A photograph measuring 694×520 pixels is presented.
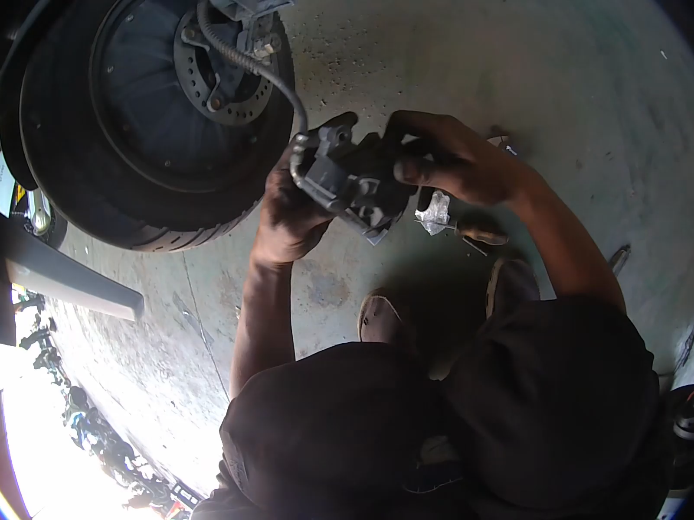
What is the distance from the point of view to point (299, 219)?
0.731ft

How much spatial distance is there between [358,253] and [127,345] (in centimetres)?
123.4

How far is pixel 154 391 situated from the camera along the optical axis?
37.56 inches

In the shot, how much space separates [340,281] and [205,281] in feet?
1.232

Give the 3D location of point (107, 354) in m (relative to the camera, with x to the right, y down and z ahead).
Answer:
(-1.527, 0.590, 1.107)

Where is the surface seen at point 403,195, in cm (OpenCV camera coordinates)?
(4.8, -5.5, 22.0)

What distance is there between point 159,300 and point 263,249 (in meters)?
0.749

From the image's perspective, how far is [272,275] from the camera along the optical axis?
0.891 feet

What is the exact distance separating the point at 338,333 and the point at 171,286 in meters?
0.539

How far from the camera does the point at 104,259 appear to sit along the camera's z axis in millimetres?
817

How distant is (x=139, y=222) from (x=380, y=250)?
39.2 centimetres

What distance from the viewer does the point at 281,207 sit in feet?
0.758

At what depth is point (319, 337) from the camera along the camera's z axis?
57.4 centimetres

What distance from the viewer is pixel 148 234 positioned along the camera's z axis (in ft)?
0.664

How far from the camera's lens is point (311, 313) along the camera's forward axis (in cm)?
56.7

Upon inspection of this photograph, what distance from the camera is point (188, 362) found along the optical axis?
30.16 inches

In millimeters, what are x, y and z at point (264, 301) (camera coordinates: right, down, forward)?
(-88, 45, 277)
